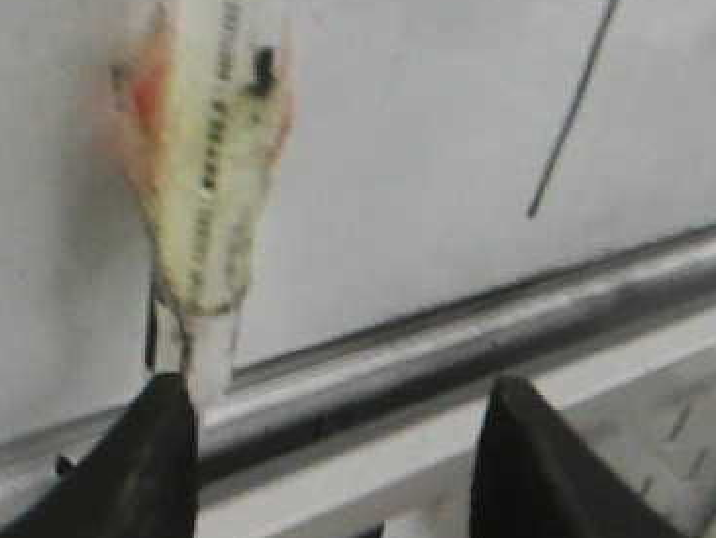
What distance is the spot at pixel (699, 167) from the camera at?
A: 415 millimetres
B: 172 millimetres
C: 111 millimetres
D: 267 millimetres
D
What's the length of the vector from the spot at pixel (330, 340) to the spot at pixel (106, 442)?
A: 67 millimetres
B: 121 millimetres
B
depth from camera for the spot at pixel (279, 311)
A: 49 millimetres
B: 24 millimetres
C: 98 millimetres
D: 197 millimetres
D
checking depth order, the spot at pixel (236, 99) or the spot at pixel (106, 442) nearer the camera?
A: the spot at pixel (106, 442)
B: the spot at pixel (236, 99)
A
100 millimetres — is the spot at pixel (97, 16) closer than that to the camera?
A: No
B: Yes
A
